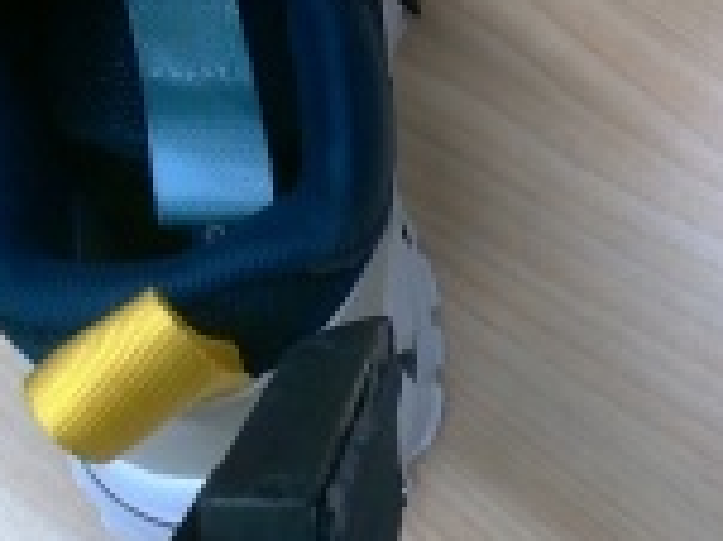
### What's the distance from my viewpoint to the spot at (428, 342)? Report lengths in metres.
Close to 0.230 m.

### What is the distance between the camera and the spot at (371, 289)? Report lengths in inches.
Roughly 7.5 in.

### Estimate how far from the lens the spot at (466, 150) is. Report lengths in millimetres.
Depth: 252 mm.

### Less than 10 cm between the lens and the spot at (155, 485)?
no

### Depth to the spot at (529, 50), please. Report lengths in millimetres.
It's 257 mm away.

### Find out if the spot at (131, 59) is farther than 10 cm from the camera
yes

